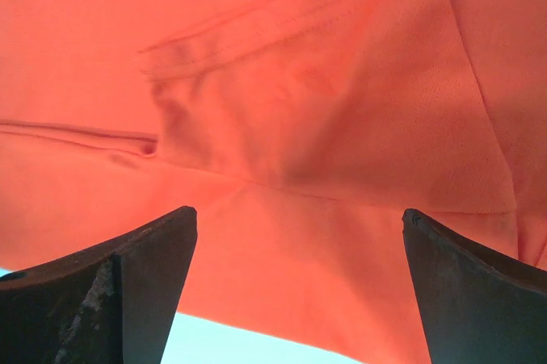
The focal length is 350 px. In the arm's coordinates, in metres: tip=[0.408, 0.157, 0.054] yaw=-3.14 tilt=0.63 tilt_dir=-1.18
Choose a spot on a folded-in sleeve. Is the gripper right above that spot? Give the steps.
Folded-in sleeve: at (319, 101)
Spot straight below the gripper: (321, 185)
Offset right in the picture ≈ -0.001 m
Offset up in the picture ≈ 0.044 m
Picture right, in the arm's axes = (cos(yaw), sin(yaw)) = (cos(-3.14), sin(-3.14)) = (-1.000, -0.002)
Picture up, in the arm's axes = (-sin(yaw), cos(yaw)) = (0.002, -1.000)
Move = offset right * picture right + offset up * picture up = -0.001 * (-1.000, -0.002) + 0.044 * (0.002, -1.000) = (0.001, -0.044) m
Target = tip + move = (0.408, 0.157) + (0.001, -0.044) = (0.409, 0.113) m
Distance to move = sqrt(0.001^2 + (-0.044)^2) = 0.044 m
Lined up (within 0.02 m)? 0.044 >= 0.02, so no
